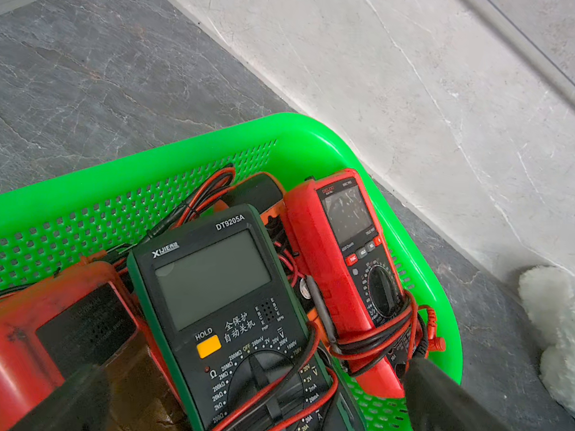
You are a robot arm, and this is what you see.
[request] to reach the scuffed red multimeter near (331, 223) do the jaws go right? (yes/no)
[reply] yes
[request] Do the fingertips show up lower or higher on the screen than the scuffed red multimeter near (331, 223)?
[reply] lower
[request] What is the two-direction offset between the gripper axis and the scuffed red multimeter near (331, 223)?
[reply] right by 60 millimeters, then down by 40 millimeters
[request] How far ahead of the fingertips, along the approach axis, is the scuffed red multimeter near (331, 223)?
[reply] approx. 159 millimeters
